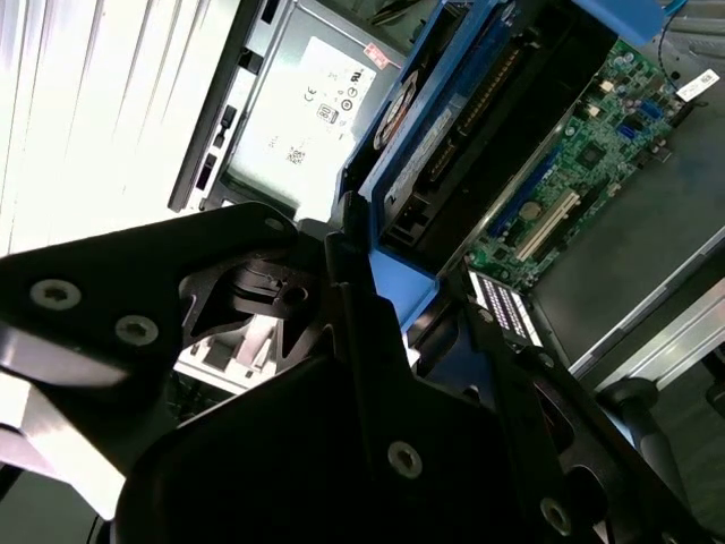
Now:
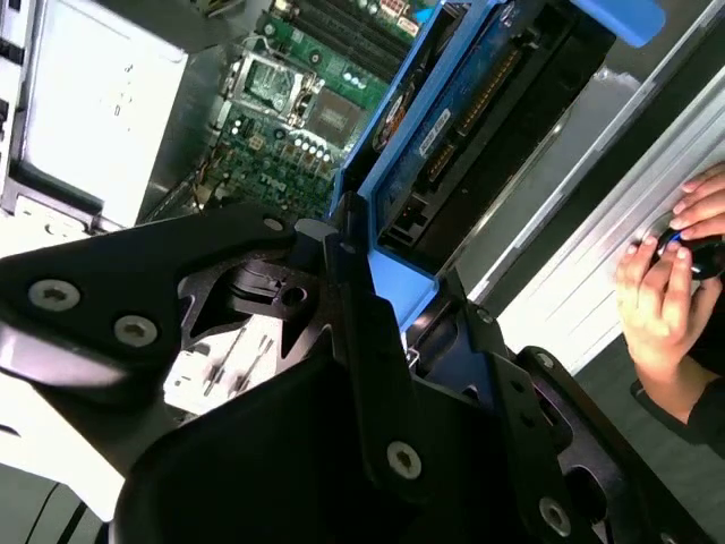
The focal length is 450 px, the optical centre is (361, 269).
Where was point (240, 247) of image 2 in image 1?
on the gripper
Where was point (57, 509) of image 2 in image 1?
hidden
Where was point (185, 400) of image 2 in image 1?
hidden
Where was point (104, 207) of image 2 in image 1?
[298, 212]
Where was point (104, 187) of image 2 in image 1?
[303, 192]
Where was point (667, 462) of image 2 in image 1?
[703, 469]
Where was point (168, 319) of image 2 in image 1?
on the gripper
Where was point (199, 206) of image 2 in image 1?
hidden
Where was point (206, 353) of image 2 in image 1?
hidden
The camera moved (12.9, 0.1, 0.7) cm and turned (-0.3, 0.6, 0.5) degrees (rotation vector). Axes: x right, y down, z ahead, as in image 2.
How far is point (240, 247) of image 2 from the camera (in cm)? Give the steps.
In image 1: it moves with the camera, so can't triangulate
Depth ~ 9.6 cm
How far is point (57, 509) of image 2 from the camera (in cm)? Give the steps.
In image 1: hidden, so can't triangulate
Depth ~ 110.8 cm
